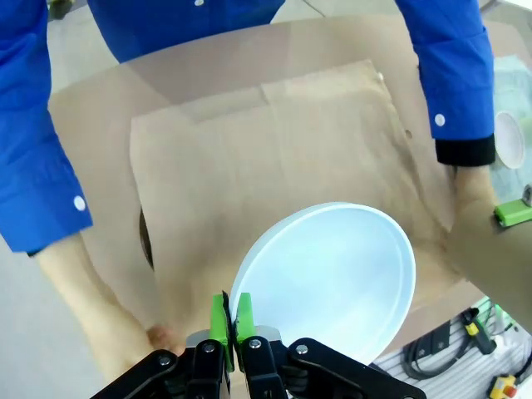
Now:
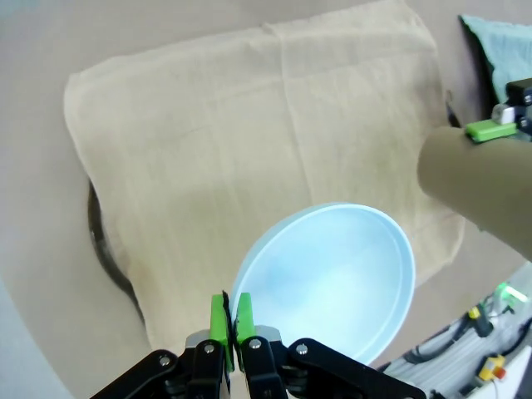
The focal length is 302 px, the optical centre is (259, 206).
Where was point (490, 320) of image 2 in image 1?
[493, 338]
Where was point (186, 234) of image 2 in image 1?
[206, 242]
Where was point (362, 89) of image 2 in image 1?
[329, 138]
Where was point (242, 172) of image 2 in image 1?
[244, 200]
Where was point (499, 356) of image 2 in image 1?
[510, 376]
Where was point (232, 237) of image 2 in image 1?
[238, 244]
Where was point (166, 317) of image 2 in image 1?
[190, 302]
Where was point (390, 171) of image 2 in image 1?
[356, 197]
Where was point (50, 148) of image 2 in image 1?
[114, 181]
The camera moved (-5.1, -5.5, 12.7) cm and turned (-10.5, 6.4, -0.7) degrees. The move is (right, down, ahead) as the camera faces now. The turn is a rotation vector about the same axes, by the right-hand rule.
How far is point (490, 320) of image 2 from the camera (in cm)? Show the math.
Match in image 1: (493, 338)
Lens distortion: too large to triangulate
Estimated depth ≈ 62.2 cm
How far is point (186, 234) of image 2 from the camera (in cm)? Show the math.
Match in image 1: (206, 242)
Lens distortion: small
Without the rotation = (206, 242) rotated by (10.5, -6.4, 0.7) degrees = (171, 186)
Shift in y = 186 - 234 = -48 px
Pixels from centre = 186 - 206 = -20 px
Depth = (focal length · move down - pixels from centre · move ahead) / shift = (302 · (-5.5) - (-20) · 12.7) / (-48) = (-1661 - (-254)) / (-48) = -1407 / (-48) = 29.3 cm
